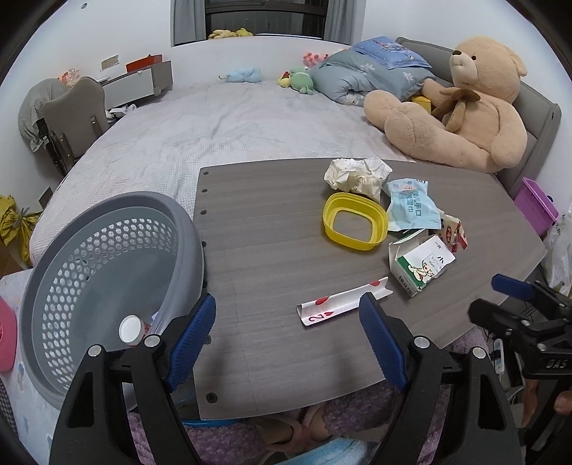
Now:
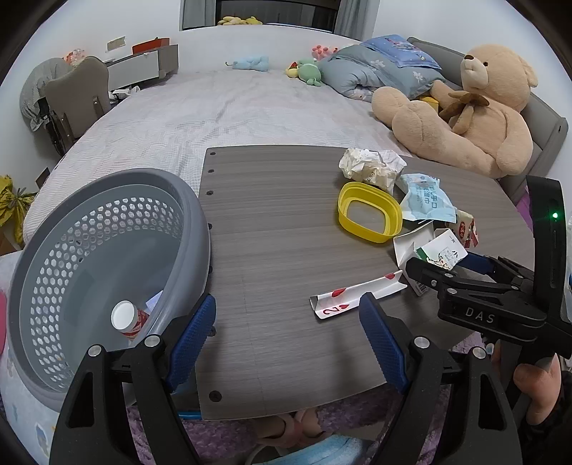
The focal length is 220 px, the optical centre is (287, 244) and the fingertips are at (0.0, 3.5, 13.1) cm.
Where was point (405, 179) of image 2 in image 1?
[390, 187]
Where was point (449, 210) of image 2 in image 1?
[434, 216]
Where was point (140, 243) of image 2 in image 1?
[142, 261]
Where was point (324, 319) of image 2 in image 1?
[309, 326]
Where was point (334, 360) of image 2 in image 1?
[319, 364]
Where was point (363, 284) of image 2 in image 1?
[347, 291]
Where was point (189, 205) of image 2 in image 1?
[183, 226]
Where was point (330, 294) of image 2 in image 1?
[314, 302]
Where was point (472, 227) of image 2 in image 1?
[458, 231]
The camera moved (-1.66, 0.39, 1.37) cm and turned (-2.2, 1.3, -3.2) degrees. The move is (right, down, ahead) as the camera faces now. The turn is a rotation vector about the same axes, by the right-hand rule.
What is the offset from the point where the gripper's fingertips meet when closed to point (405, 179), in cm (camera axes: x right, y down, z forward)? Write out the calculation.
Match in image 1: (390, 187)
Lens distortion: too large to triangulate
Depth ≈ 24.5 cm
Right of the camera ≈ 15.2 cm
Down from the camera ≈ -8.3 cm
Offset = (right, down, depth) - fingertips = (15.2, -8.3, 24.5) - (0.0, 3.5, 13.1) = (15.2, -11.8, 11.4) cm
Would closing now pinch that exact spot? no
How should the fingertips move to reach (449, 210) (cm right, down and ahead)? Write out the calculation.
Match in image 1: (434, 216)
Lens distortion: too large to triangulate
Depth ≈ 19.5 cm
Right of the camera ≈ 18.1 cm
Down from the camera ≈ -3.8 cm
Offset = (right, down, depth) - fingertips = (18.1, -3.8, 19.5) - (0.0, 3.5, 13.1) = (18.1, -7.3, 6.4) cm
Would closing now pinch that exact spot? no
